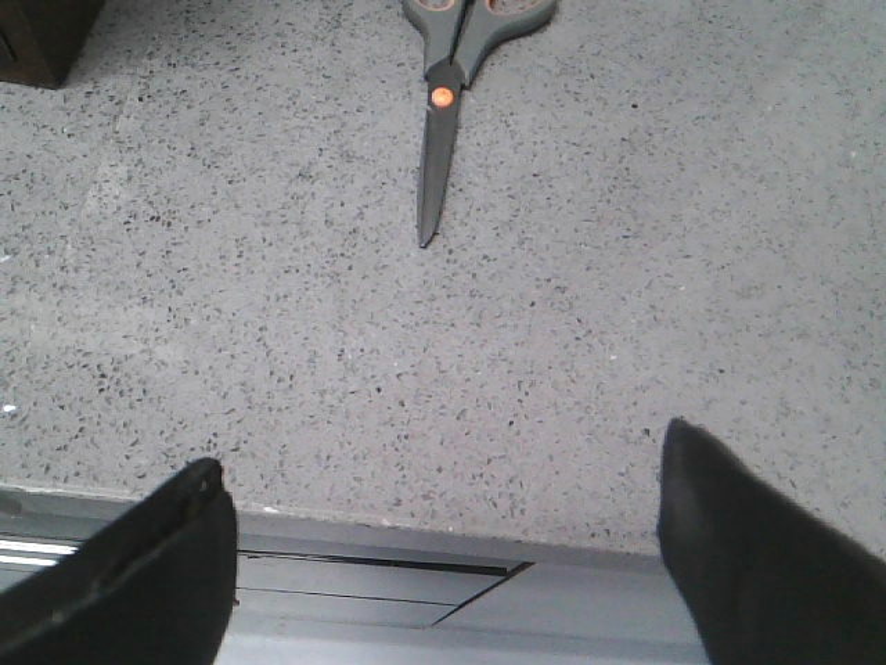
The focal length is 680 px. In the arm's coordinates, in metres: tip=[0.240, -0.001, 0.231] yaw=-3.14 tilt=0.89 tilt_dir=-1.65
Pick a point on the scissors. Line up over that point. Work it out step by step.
Scissors: pixel (463, 31)
Where the gripper would land: (417, 605)
Gap right in the picture: about 0.020 m
Gap up in the picture: about 0.268 m
Picture right, in the arm's axes = (cos(yaw), sin(yaw)) = (cos(-3.14), sin(-3.14)) = (-1.000, -0.002)
Picture up, in the arm's axes = (-sin(yaw), cos(yaw)) = (0.002, -1.000)
Move = gap right * picture right + gap up * picture up = 0.020 * (-1.000, -0.002) + 0.268 * (0.002, -1.000) = (-0.019, -0.268) m
Target = tip + move = (0.240, -0.001) + (-0.019, -0.268) = (0.221, -0.269) m
Distance to move = sqrt((-0.019)^2 + (-0.268)^2) = 0.269 m
Lined up before moving (within 0.02 m)? 0.269 >= 0.02, so no
